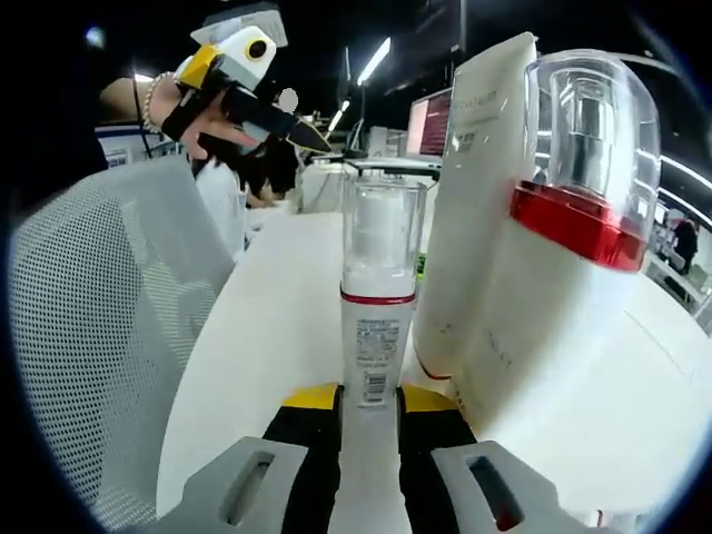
- By how much does the camera's distance to point (278,394) exceed its distance to point (497,190)?
- 6.4 centimeters.
- Measured from the camera, is point (470,288) farther than point (289,266)? (yes/no)
- No.
- Ranking point (491,371) and point (226,414) by distance from the camera, which comes out farther?
- Point (226,414).
- Using depth, how far is point (491,371) from point (226,414)?
- 14.6 centimeters.
- Camera distance of point (197,434)?
- 8.8 centimeters.
- Now find how far point (278,394) is from point (497,190).
- 15.8 centimeters.
